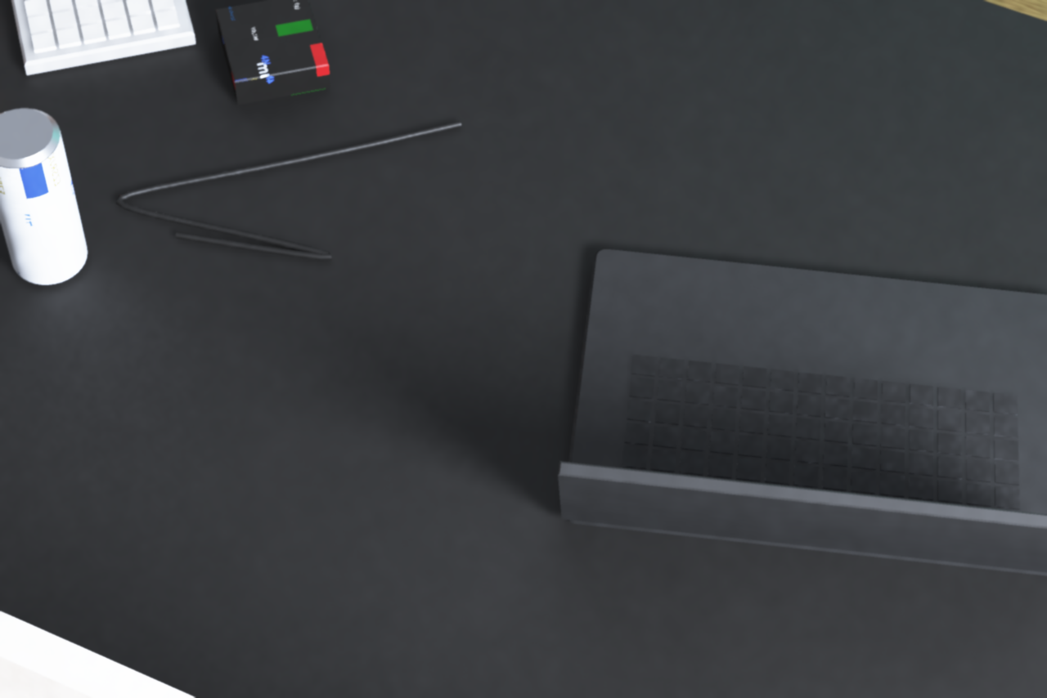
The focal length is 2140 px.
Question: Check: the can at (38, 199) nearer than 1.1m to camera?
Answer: No.

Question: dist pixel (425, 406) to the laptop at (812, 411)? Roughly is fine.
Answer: About 0.3m.

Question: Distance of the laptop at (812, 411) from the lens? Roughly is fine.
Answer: About 1.4m.

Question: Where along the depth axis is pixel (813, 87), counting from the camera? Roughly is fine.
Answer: About 1.6m.

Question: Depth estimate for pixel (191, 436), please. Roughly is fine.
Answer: About 1.4m.

